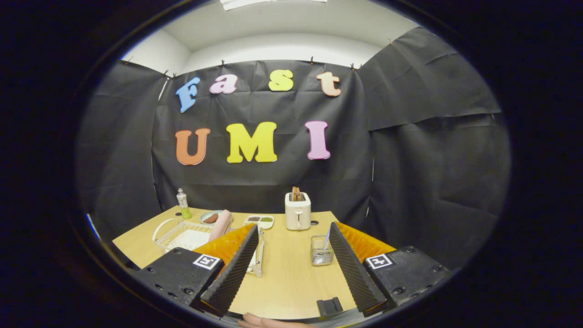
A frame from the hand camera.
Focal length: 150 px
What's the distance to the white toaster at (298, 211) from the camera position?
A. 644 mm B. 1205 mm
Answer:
A.
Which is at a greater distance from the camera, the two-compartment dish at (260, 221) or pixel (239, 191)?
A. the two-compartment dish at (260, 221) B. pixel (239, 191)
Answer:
B.
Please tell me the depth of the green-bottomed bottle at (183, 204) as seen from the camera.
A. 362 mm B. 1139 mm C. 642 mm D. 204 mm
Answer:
C.
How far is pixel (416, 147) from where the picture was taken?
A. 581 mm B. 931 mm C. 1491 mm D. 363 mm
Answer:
A.
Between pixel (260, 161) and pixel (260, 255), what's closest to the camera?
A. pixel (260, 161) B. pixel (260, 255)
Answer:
B.
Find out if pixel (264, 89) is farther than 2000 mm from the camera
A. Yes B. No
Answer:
B.
